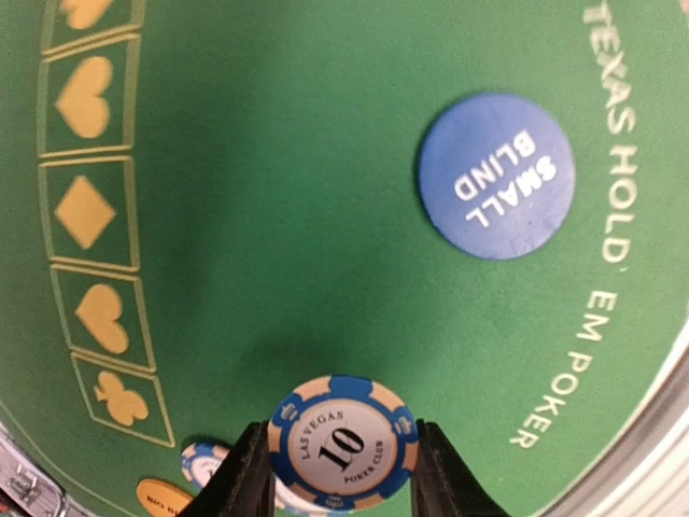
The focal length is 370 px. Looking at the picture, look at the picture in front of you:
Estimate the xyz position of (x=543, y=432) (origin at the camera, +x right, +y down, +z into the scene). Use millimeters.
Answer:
(81, 72, 121)

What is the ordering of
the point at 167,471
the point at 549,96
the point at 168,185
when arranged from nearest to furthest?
1. the point at 549,96
2. the point at 168,185
3. the point at 167,471

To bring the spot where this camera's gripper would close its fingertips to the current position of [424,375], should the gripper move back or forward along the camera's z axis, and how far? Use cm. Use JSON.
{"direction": "forward", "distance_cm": 2.6}

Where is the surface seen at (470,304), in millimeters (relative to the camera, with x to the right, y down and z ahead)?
(41, 16, 111)

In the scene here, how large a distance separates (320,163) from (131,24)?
0.089 m

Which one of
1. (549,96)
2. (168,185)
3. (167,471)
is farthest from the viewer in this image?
(167,471)

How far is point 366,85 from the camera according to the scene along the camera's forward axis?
0.098 meters

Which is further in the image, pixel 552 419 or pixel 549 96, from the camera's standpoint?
pixel 552 419

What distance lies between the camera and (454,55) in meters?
0.092

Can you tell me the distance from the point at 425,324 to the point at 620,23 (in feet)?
0.400

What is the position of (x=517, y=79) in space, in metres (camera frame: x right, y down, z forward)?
(0.051, -0.051, 0.091)

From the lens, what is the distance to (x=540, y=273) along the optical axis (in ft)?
0.344

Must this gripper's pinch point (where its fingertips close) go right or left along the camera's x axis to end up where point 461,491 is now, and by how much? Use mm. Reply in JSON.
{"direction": "right", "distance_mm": 23}

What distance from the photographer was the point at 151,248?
0.121 metres

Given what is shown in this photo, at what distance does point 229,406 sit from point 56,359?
105 mm

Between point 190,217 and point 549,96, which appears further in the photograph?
point 190,217

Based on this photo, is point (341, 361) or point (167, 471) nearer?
point (341, 361)

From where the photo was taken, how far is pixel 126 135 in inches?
4.35

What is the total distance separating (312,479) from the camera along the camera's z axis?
0.083 m

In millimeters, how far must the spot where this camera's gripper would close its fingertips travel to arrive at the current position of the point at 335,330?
37

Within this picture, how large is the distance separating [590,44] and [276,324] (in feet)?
0.456

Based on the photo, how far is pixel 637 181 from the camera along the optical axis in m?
0.092

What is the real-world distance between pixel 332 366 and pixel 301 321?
0.020 metres

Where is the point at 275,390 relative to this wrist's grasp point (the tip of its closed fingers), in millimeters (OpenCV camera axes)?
(-25, -1, 36)

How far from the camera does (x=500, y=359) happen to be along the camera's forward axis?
0.114 meters

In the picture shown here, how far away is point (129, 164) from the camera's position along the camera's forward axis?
0.113 meters
